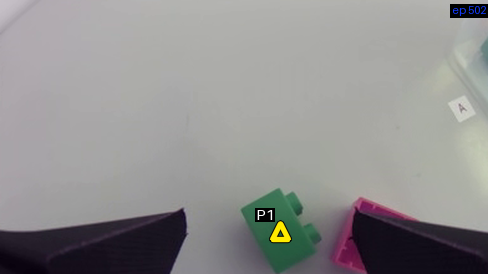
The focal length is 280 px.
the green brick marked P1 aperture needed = 2.0 cm
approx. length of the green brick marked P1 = 3.3 cm
